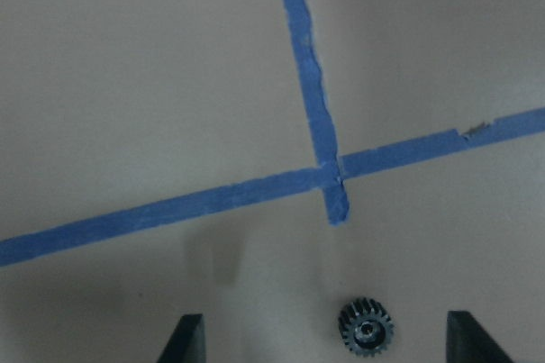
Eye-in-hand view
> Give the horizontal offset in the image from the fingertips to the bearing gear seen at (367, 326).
It comes to 0.8 inches to the right.
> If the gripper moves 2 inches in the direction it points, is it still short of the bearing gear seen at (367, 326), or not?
no
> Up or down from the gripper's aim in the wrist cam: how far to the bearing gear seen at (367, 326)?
Go 0.4 inches down.
